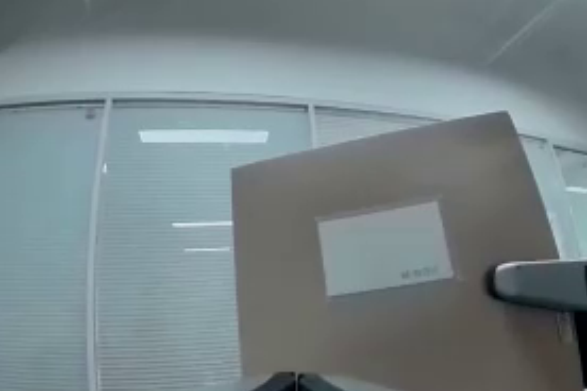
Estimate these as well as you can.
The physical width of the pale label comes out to 5.4 cm.
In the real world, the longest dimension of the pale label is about 8.8 cm.
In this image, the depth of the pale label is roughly 21.8 cm.
